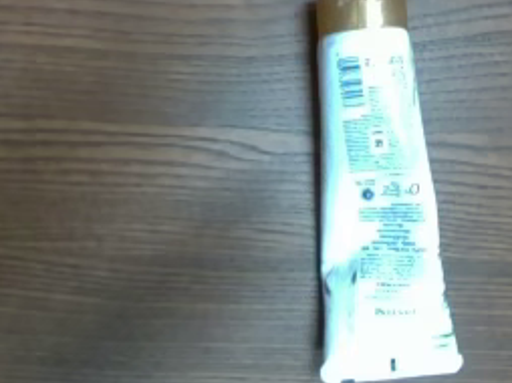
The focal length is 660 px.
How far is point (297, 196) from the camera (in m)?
0.368
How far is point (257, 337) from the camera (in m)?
0.363
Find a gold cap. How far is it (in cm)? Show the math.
Pixel: (363, 5)
Opposite edges: (318, 10), (404, 2)
Apparent span = √((404 - 318)² + (10 - 2)²) = 86 px
Physical span ≈ 4.4 cm
Depth = focal length · physical span / apparent span = 660 · 4.4 / 86 = 33.8 cm
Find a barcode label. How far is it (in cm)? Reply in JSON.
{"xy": [349, 65], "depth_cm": 33.0}
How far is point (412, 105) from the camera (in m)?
0.338
